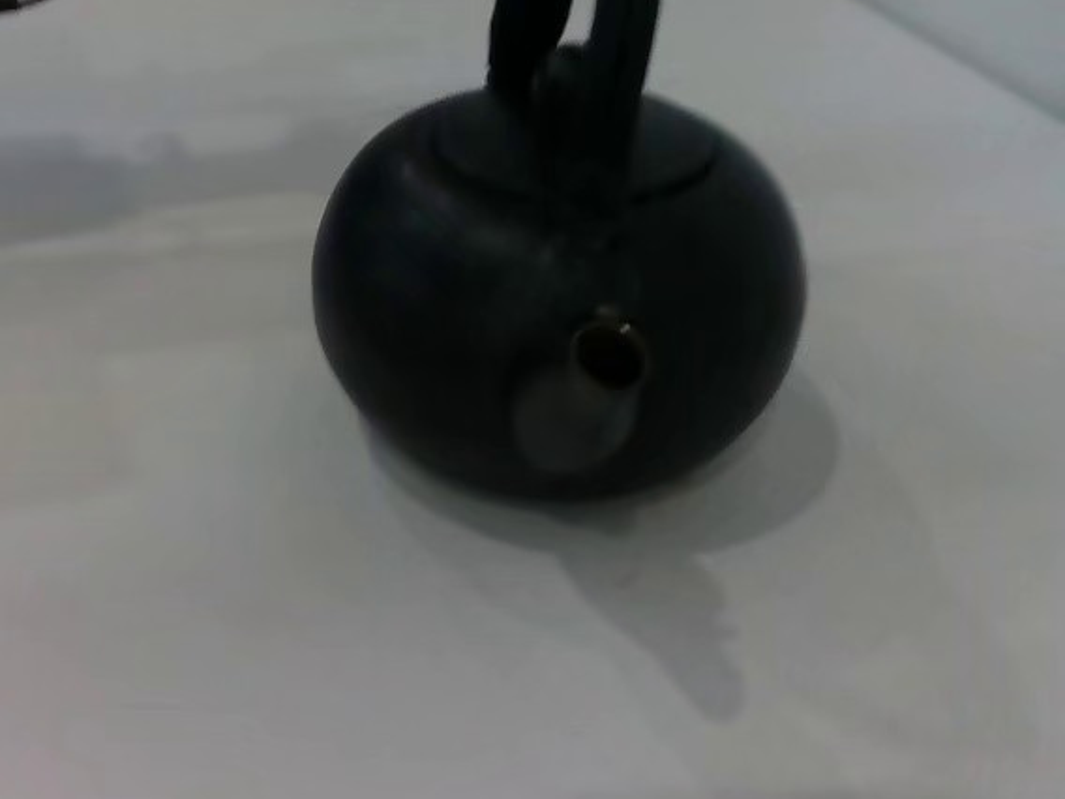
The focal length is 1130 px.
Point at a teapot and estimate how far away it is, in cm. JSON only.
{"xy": [559, 308], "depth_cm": 24.5}
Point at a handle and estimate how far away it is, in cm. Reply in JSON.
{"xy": [621, 55], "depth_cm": 23.4}
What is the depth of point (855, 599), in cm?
27.2
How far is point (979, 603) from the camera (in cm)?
27.2
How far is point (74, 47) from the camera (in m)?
0.546
